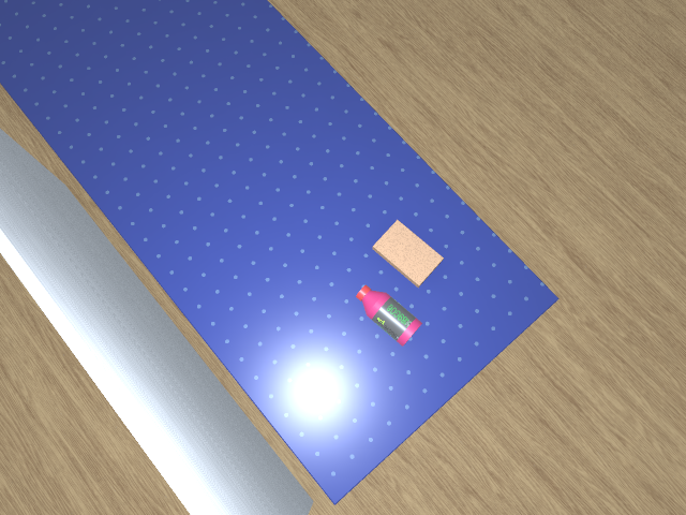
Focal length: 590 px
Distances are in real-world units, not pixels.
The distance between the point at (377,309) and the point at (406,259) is 126 millimeters.
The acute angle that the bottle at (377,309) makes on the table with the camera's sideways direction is 41°.
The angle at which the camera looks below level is 74°.
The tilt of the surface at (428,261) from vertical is 90°.
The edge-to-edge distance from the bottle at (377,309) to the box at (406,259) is 54 millimeters.
